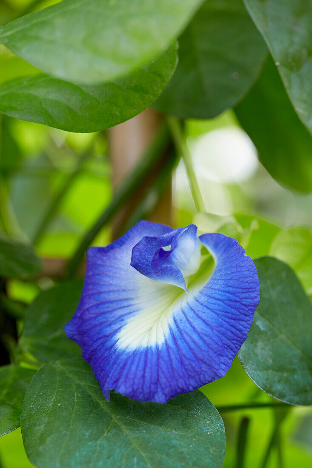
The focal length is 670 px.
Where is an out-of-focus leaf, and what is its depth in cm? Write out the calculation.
Position in the image: (241, 230)
Edges: (195, 216), (273, 240)
Span in the image = √((273 - 195)² + (240 - 216)²) = 82 px
Real span ≈ 2.1 cm
Depth = focal length · real span / span in the image = 670 · 2.1 / 82 = 17.2 cm
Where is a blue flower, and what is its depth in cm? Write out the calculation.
Position in the image: (163, 310)
Edges: (89, 363), (245, 254)
Span in the image = √((245 - 89)² + (363 - 254)²) = 190 px
Real span ≈ 4.1 cm
Depth = focal length · real span / span in the image = 670 · 4.1 / 190 = 14.5 cm
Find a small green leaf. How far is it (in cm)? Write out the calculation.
Position in the image: (51, 323)
Edges: (38, 360), (66, 281)
Span in the image = √((66 - 38)² + (360 - 281)²) = 84 px
Real span ≈ 2.2 cm
Depth = focal length · real span / span in the image = 670 · 2.2 / 84 = 17.5 cm
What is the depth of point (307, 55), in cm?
16.1
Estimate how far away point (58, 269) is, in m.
0.23
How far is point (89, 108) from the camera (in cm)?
14.5
